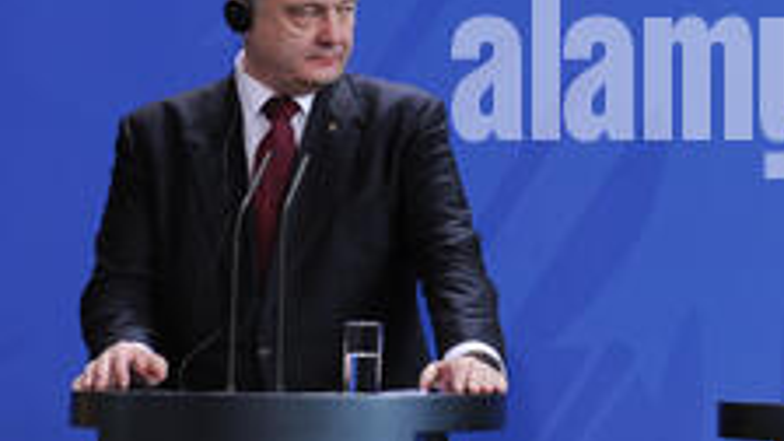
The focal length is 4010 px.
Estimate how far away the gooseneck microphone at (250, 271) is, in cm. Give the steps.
Edges: (258, 147), (238, 391)
Physical size across the view ≈ 40.5 cm
Size in pixels = √((258 - 238)² + (391 - 147)²) = 245 px
Distance from the camera = focal length · physical size / size in pixels = 4010 · 40.5 / 245 = 662.9 cm
